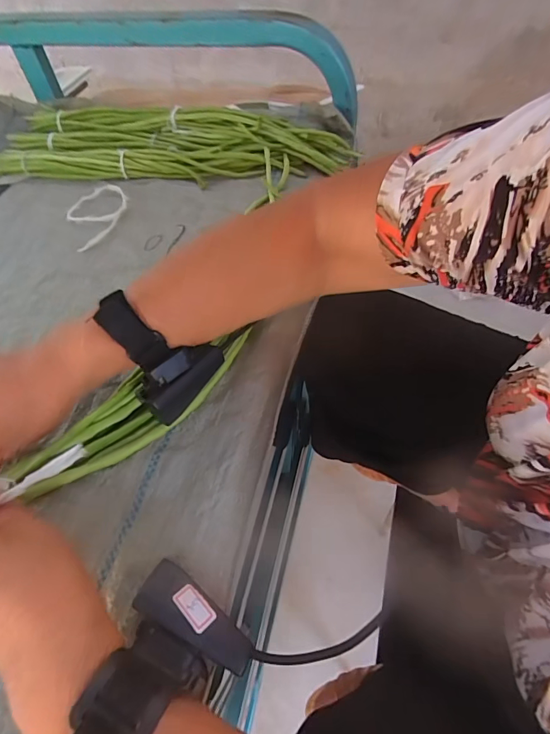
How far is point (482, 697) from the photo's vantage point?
0.479 m

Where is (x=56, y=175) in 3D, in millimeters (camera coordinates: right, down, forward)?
(-309, -272, 570)

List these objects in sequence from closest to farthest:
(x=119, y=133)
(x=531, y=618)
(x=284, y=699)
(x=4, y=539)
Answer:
(x=4, y=539), (x=531, y=618), (x=119, y=133), (x=284, y=699)

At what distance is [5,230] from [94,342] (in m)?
0.354

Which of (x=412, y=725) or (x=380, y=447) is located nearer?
(x=412, y=725)

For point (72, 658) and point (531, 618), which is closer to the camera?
point (72, 658)

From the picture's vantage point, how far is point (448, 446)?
61.6cm

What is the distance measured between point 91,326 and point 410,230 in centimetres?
21.5

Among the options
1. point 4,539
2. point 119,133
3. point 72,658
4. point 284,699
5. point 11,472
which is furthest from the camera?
point 284,699

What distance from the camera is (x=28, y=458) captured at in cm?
29.6

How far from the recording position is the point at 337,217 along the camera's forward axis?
0.267 metres

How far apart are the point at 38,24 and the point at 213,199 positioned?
0.383m

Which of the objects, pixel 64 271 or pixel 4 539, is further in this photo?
pixel 64 271

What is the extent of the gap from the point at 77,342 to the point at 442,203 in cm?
24.6

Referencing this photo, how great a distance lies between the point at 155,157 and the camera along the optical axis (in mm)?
533

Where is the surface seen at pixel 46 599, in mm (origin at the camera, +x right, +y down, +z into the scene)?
(-112, 113, 197)

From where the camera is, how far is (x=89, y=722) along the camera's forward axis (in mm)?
170

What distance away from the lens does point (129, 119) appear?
0.593 m

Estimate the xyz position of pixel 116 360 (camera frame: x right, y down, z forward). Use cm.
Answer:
(-11.3, -0.5, 28.7)

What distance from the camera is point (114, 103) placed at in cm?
76.5

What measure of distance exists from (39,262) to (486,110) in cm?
186.1

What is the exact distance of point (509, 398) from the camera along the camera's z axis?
0.989 ft

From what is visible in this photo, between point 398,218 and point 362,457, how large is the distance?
0.476 metres
